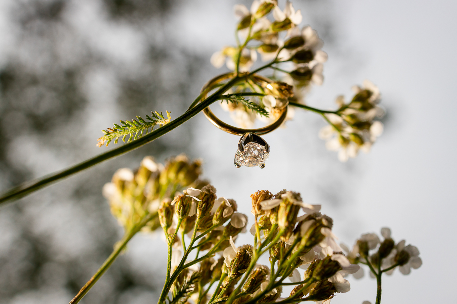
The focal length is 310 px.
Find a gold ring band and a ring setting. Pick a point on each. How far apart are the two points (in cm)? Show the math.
Gold ring band: at (232, 128), depth: about 7.5 cm
Ring setting: at (251, 151), depth: about 6.8 cm
Gap across the image: about 0.7 cm
Depth gap = 7.5 - 6.8 = 0.7 cm
Straight-line distance = sqrt(gap across the image^2 + depth gap^2) = sqrt(0.7^2 + 0.7^2) = 1.0 cm
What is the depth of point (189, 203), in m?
0.067
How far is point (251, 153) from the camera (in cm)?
6.8
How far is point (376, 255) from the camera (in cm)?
8.7
